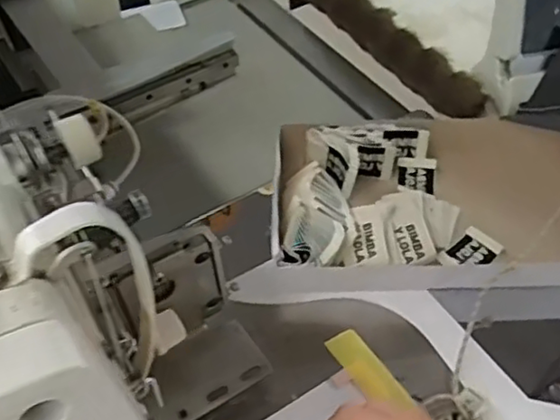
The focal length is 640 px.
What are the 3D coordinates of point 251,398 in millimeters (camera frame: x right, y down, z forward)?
(-20, 133, 438)

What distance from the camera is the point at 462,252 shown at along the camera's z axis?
0.509 meters

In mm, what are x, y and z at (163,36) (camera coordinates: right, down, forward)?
(-129, -190, 731)

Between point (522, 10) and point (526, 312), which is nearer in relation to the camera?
point (526, 312)

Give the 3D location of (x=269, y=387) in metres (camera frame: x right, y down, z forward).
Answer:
(-0.007, 0.125, 0.440)

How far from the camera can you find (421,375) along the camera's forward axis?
441mm

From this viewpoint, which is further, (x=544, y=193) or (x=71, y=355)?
(x=544, y=193)

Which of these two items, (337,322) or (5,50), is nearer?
(337,322)

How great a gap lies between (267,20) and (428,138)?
0.287 m

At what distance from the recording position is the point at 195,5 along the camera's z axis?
0.776 m

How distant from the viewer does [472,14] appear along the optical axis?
0.729 metres

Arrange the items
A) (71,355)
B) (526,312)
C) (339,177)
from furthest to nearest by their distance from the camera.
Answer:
(339,177), (526,312), (71,355)

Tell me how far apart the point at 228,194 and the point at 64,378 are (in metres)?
0.390

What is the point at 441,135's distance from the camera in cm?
55.8

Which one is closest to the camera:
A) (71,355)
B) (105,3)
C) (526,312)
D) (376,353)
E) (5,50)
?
(71,355)

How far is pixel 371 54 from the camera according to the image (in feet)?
2.249

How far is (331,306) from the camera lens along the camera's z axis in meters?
0.474

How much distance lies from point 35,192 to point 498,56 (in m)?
0.497

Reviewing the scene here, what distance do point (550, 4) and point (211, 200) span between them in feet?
1.157

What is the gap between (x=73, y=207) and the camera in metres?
0.204

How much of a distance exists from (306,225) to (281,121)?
6.68 inches

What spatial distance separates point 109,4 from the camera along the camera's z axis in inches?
37.06

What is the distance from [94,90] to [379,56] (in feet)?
0.959
